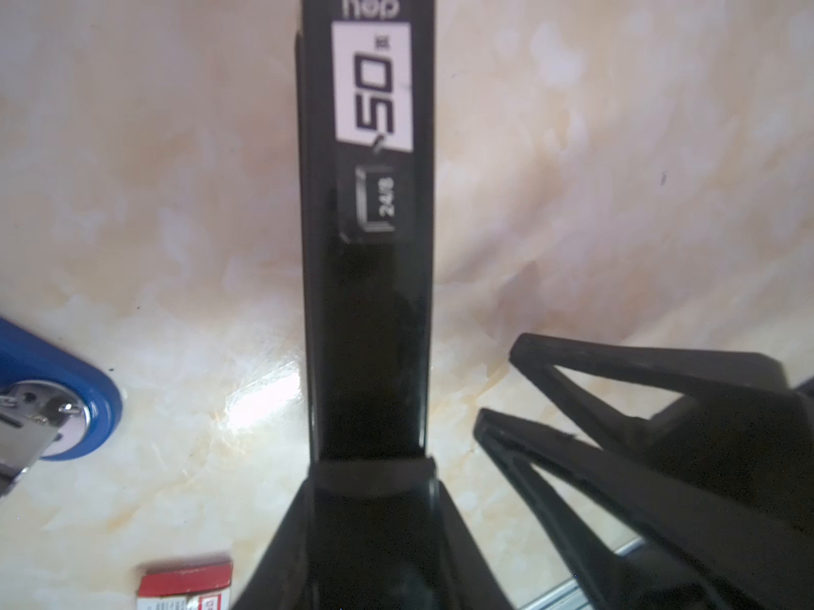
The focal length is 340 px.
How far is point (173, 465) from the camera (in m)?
0.146
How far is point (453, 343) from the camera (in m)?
0.162
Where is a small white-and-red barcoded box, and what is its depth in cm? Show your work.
Position in the image: (192, 587)
Edges: (140, 586), (230, 586)
Apparent size = 230 − 140 = 90 px
Physical size ≈ 3.9 cm
Depth = focal length × physical size / apparent size = 340 × 3.9 / 90 = 14.7 cm
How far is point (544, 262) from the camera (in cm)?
15.9
